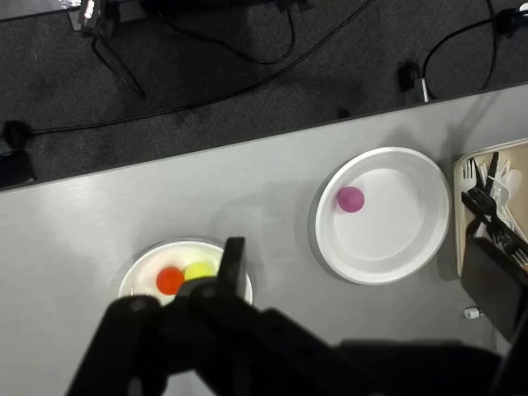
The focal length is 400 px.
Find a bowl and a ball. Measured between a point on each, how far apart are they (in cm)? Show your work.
Bowl: at (133, 277), depth ≈ 54.3 cm
Ball: at (350, 198), depth ≈ 59.4 cm
Gap in the image plane ≈ 32.0 cm
Depth gap = 59.4 - 54.3 = 5.1 cm
Total distance = sqrt(gap in the image plane^2 + depth gap^2) = sqrt(32.0^2 + 5.1^2) = 32.4 cm
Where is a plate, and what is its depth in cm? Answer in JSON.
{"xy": [389, 237], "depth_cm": 66.2}
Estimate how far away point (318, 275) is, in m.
0.658
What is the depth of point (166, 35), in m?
1.176
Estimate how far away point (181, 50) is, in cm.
119.6
